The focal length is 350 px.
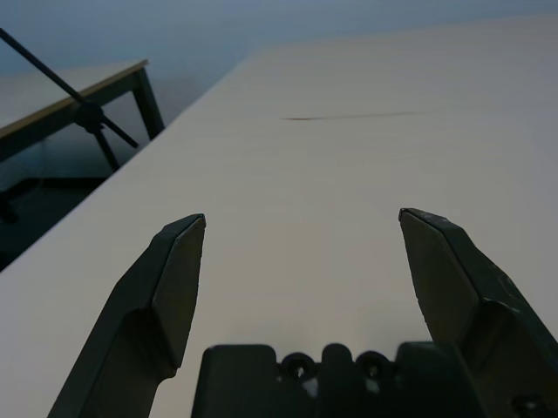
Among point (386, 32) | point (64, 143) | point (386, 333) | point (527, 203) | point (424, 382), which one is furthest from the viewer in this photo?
point (64, 143)

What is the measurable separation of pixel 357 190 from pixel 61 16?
1.655 meters

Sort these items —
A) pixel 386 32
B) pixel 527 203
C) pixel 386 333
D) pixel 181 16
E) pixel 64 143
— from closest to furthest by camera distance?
1. pixel 386 333
2. pixel 527 203
3. pixel 386 32
4. pixel 181 16
5. pixel 64 143

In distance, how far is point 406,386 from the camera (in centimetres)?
6.1

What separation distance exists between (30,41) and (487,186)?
1904 mm

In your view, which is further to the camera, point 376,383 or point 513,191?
point 513,191

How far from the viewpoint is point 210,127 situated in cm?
50.3

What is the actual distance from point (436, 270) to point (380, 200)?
0.199 m

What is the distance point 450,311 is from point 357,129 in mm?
360

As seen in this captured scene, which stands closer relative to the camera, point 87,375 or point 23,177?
point 87,375

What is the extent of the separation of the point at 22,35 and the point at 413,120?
5.930 feet

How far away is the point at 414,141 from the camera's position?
373 mm

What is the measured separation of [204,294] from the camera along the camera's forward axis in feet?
0.741

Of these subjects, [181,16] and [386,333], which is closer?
[386,333]

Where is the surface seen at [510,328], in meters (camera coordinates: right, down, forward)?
(0.049, 0.025, 0.072)

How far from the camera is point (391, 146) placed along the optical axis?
371mm

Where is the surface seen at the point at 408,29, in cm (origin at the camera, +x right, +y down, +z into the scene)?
(34.5, -48.4, 91.2)

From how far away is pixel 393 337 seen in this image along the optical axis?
0.600ft

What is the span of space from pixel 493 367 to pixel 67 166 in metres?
2.293

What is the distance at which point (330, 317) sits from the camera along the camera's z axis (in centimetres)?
19.9

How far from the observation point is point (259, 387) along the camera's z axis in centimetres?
6.2

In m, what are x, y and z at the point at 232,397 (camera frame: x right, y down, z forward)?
(-0.008, 0.033, 0.060)

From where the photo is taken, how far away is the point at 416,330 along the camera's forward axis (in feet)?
0.606
